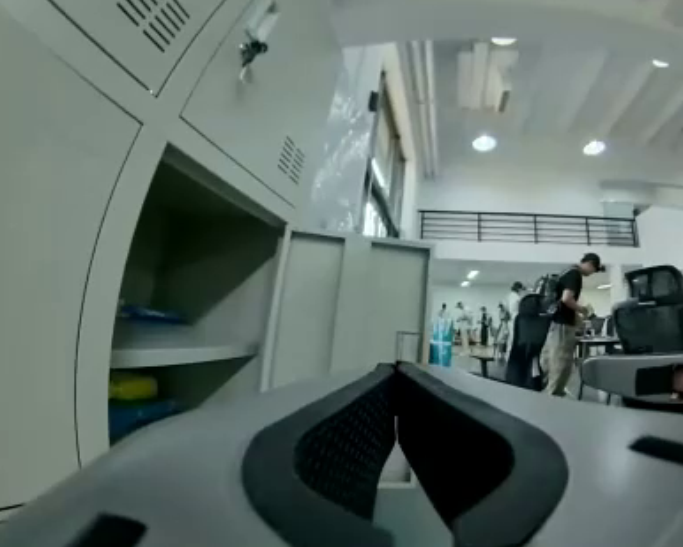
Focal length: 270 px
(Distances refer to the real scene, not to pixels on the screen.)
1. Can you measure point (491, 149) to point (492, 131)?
Around 0.57 metres.
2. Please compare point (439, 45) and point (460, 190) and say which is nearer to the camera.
Point (439, 45).
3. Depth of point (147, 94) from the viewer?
Around 0.19 metres.
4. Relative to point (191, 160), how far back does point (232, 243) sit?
Around 0.28 metres.
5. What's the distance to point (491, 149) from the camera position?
Around 4.94 metres.
